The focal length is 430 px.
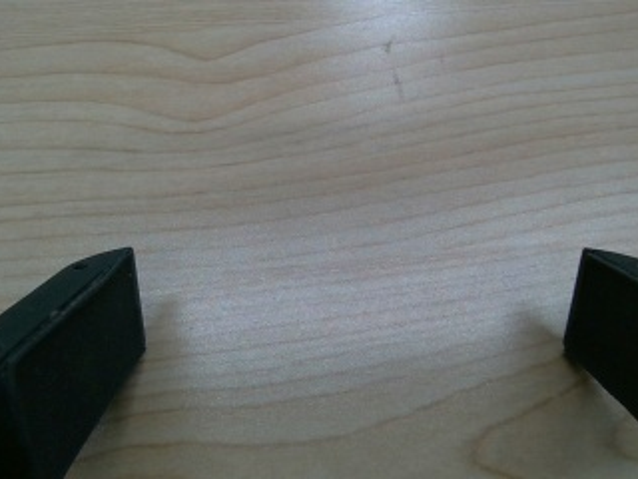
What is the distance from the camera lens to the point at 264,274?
0.104m

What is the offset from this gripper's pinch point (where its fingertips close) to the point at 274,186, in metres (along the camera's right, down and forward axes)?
(-0.020, -0.021, 0.001)

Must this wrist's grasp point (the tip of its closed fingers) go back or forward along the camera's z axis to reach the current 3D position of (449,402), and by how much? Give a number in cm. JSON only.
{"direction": "back", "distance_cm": 2.3}

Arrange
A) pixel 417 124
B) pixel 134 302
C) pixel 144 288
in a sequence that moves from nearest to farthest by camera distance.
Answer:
pixel 134 302
pixel 144 288
pixel 417 124

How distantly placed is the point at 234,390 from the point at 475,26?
0.133m

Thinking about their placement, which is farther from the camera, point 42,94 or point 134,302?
point 42,94

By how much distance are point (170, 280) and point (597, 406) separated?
0.322ft

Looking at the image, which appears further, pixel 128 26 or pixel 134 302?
pixel 128 26

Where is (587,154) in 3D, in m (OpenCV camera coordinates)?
(0.074, -0.023, 0.119)

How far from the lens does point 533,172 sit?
11.7cm

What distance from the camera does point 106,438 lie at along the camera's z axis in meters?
0.088

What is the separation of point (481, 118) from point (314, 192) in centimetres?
5.4

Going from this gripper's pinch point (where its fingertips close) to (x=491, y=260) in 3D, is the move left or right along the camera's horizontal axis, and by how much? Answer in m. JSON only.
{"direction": "right", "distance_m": 0.033}

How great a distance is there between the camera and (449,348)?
0.315ft

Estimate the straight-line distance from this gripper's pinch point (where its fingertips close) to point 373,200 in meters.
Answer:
0.019

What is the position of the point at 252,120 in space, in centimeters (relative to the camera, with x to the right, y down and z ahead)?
(-1.9, -3.4, 12.4)

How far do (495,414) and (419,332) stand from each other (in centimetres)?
2.2

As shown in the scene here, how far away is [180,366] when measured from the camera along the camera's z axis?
0.094 metres

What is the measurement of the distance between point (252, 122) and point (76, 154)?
49mm

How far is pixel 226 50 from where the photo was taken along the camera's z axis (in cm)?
13.6

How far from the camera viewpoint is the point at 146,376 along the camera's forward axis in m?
0.093

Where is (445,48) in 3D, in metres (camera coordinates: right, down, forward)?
(0.040, -0.060, 0.137)

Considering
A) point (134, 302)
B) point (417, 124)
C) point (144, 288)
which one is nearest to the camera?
point (134, 302)

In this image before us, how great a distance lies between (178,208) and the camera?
111 mm

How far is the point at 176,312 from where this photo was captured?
0.326ft
